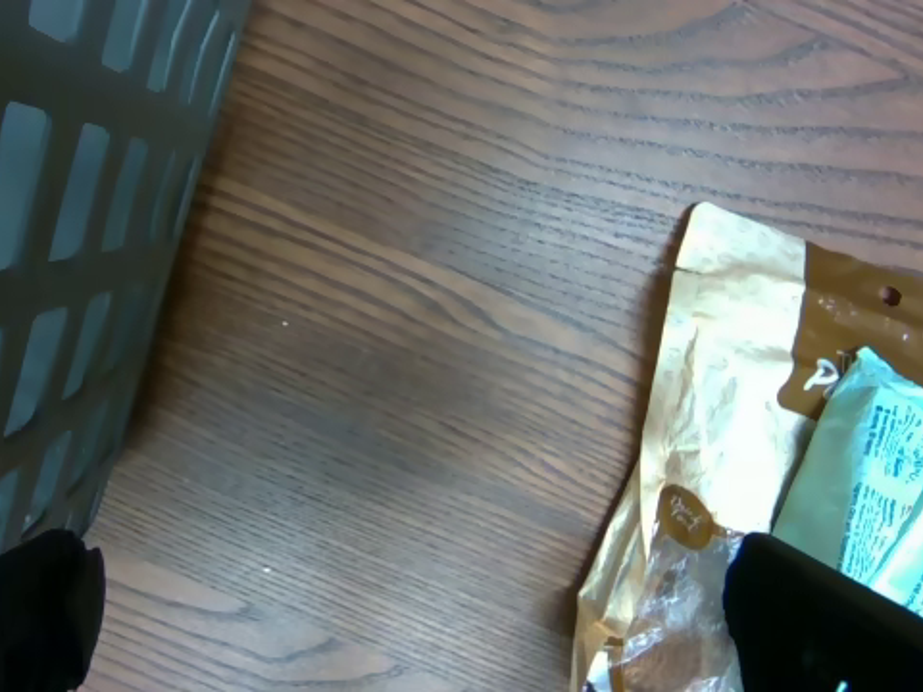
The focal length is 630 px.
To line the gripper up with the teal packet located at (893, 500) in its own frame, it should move 16 centimeters to the right and 6 centimeters down.
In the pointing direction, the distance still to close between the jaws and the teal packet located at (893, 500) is 8 centimeters.
